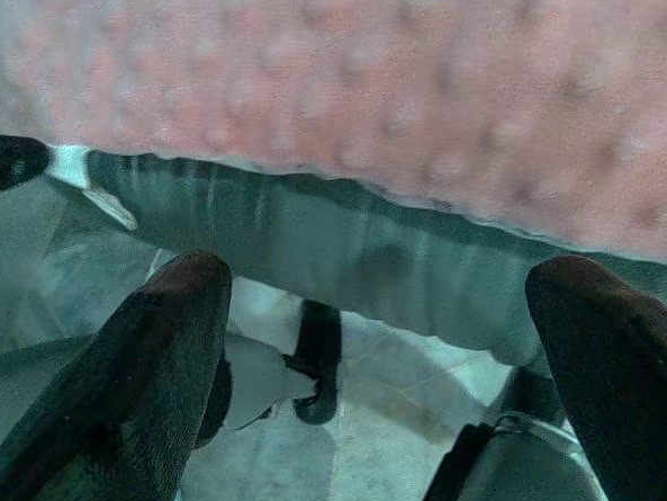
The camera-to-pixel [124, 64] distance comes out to 6 in.
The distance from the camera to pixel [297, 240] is 9 in.
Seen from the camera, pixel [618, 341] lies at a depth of 3 in.
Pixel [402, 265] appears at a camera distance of 8 in.
